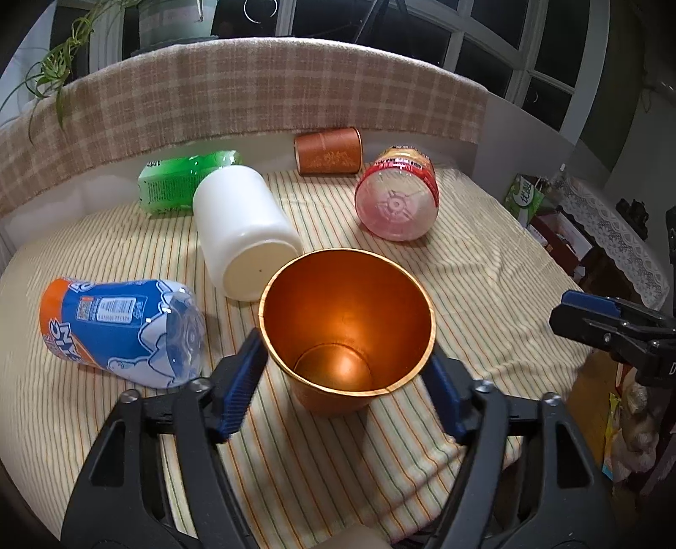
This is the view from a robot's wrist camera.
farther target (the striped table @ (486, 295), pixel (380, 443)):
the striped table @ (486, 295)
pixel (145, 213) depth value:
25 cm
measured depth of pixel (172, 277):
19 cm
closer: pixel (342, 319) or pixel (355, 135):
pixel (342, 319)
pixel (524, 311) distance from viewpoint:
22 cm
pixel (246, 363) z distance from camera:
9 cm
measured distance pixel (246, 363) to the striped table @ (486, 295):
24 cm
